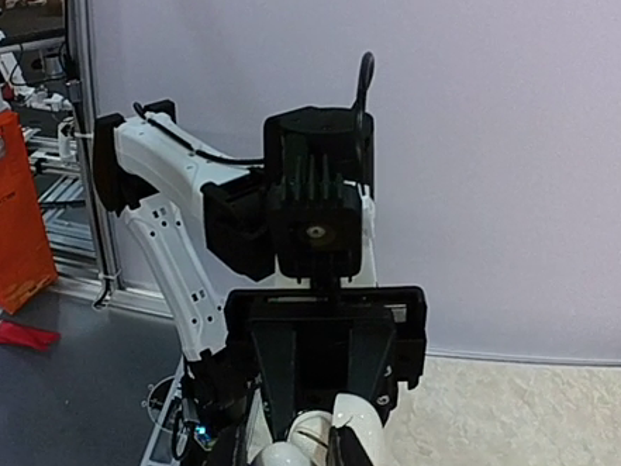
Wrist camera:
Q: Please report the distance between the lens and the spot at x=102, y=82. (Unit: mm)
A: 587 millimeters
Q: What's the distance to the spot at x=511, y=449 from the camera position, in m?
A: 0.609 meters
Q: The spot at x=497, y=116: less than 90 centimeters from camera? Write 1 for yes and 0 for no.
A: 1
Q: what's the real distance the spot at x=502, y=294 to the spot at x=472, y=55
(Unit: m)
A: 0.387 meters
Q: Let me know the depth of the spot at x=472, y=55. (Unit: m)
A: 0.530 meters
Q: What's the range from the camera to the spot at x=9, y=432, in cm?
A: 52.9 centimeters
